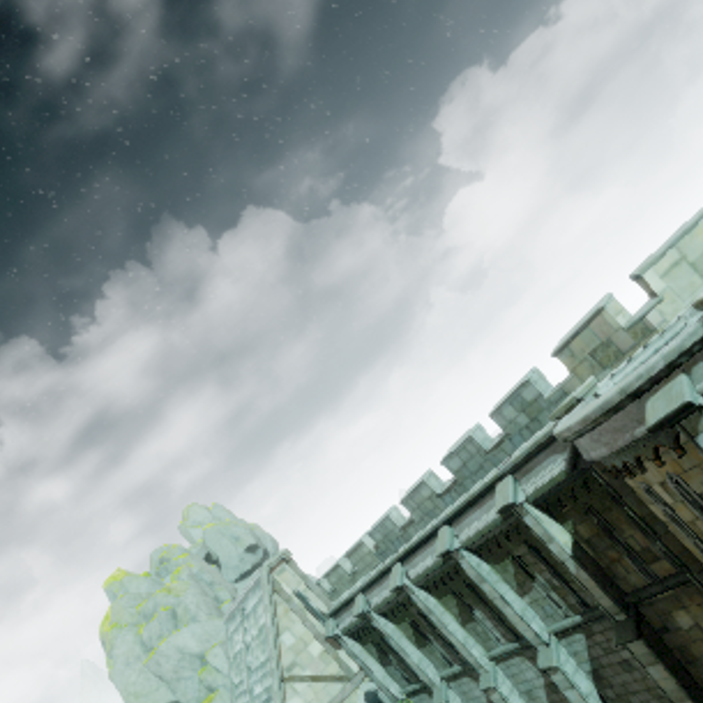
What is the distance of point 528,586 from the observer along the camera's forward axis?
64.9ft

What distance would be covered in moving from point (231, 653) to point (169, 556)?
22270 mm

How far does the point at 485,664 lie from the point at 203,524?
156 feet

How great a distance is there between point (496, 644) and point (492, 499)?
6415 millimetres

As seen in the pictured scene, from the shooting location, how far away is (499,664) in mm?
22621

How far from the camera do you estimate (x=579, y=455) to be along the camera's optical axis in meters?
13.8

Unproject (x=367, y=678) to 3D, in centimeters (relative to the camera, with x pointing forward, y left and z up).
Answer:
(2925, -69, -1388)

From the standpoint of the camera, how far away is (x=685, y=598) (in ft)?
52.2

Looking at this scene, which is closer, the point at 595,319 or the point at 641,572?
the point at 641,572

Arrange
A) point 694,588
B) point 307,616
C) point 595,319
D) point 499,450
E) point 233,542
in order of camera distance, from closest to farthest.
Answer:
point 694,588
point 595,319
point 499,450
point 307,616
point 233,542

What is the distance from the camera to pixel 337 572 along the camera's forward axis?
3546cm

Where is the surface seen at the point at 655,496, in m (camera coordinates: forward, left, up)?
(12.51, -5.46, -2.63)

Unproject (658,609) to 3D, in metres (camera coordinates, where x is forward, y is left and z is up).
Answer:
(16.66, -7.53, -6.33)

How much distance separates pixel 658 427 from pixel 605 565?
847 cm

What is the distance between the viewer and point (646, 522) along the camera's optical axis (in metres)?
13.5

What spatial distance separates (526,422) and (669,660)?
26.4 ft

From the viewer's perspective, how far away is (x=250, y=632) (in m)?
32.1

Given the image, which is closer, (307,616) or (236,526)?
(307,616)

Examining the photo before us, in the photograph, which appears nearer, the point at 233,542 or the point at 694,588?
the point at 694,588

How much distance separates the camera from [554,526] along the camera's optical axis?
17729mm

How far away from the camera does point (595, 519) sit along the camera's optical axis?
16957mm

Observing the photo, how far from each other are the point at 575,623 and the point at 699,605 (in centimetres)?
405

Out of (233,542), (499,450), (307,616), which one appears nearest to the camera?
(499,450)
